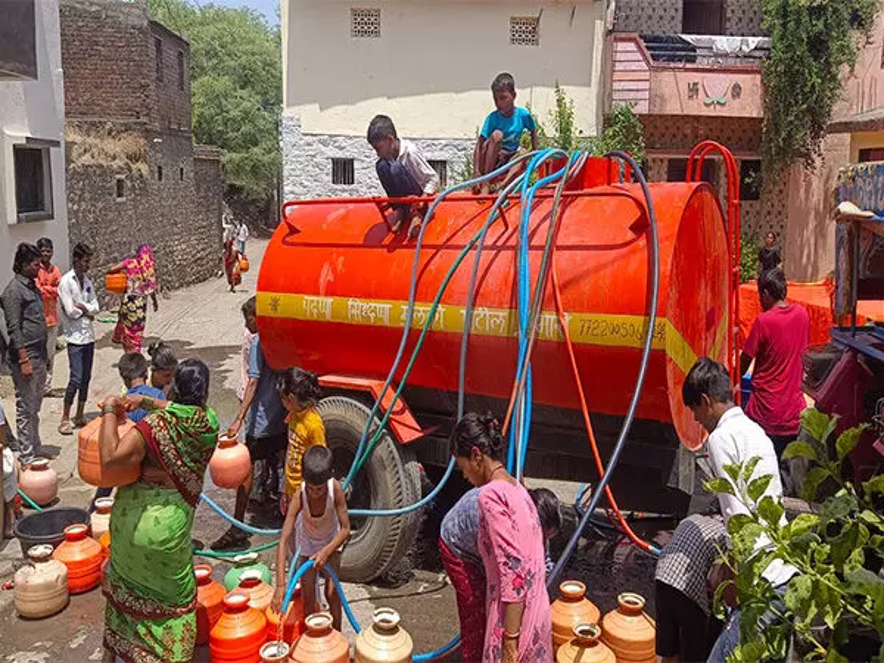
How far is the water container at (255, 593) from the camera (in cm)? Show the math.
Endpoints: (239, 576), (272, 600)
Actual size ≈ 19.8 cm
Size in the image = sqrt((272 - 239)^2 + (600 - 576)^2) = 41 px
Focal length ≈ 840 px
Distance = focal length * actual size / size in the image = 840 * 19.8 / 41 = 405.7 cm
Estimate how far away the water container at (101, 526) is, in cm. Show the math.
Endpoints: (107, 496), (103, 548)
Actual size ≈ 31.8 cm
Size in the image = sqrt((107 - 103)^2 + (548 - 496)^2) = 52 px
Distance = focal length * actual size / size in the image = 840 * 31.8 / 52 = 513.7 cm
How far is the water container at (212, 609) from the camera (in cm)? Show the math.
Endpoints: (202, 563), (205, 645)
Actual size ≈ 40.4 cm
Size in the image = sqrt((205 - 202)^2 + (645 - 563)^2) = 82 px
Distance = focal length * actual size / size in the image = 840 * 40.4 / 82 = 413.9 cm
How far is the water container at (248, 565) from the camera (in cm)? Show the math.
Endpoints: (222, 580), (270, 571)
Actual size ≈ 26.1 cm
Size in the image = sqrt((270 - 222)^2 + (580 - 571)^2) = 49 px
Distance = focal length * actual size / size in the image = 840 * 26.1 / 49 = 447.4 cm
